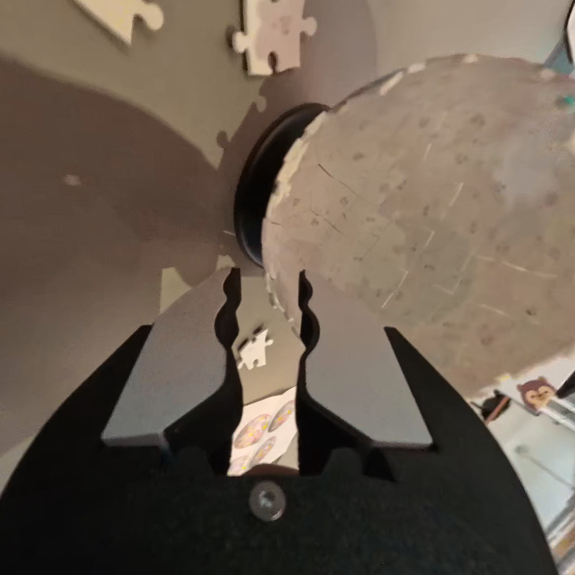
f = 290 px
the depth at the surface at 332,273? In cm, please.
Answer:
16.1 cm
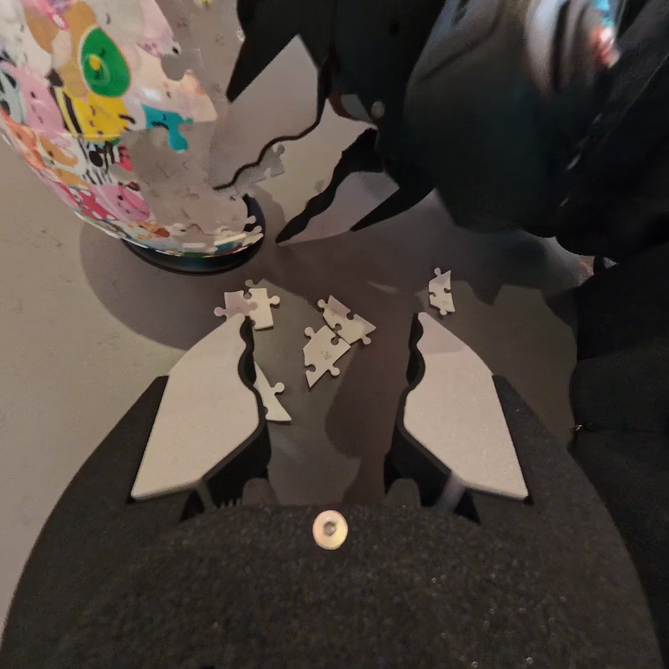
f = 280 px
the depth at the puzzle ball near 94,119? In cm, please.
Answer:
8.1 cm
